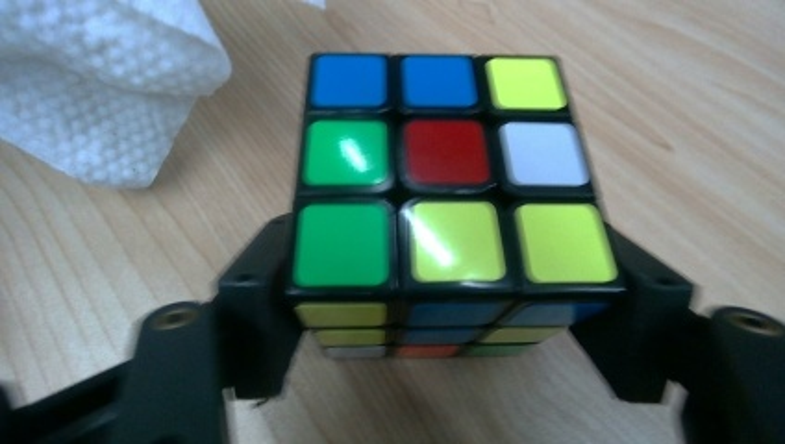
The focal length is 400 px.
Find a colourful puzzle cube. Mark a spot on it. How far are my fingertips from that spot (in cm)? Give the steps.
Where the fingertips would meet: pixel (423, 245), depth: about 11.2 cm
Colourful puzzle cube: pixel (454, 263), depth: about 5.8 cm
Forward = object depth - fingertip depth = 5.8 - 11.2 = -5.4 cm
Right of the fingertips: about 0.0 cm
Down from the fingertips: about 0.0 cm
Total distance = sqrt(forward^2 + right^2 + down^2) = sqrt((-5.4)^2 + 0.0^2 + 0.0^2) = 5.4 cm
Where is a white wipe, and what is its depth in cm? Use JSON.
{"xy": [110, 61], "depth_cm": 9.5}
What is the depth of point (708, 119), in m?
0.160
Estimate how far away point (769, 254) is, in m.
0.132
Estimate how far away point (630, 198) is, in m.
0.140
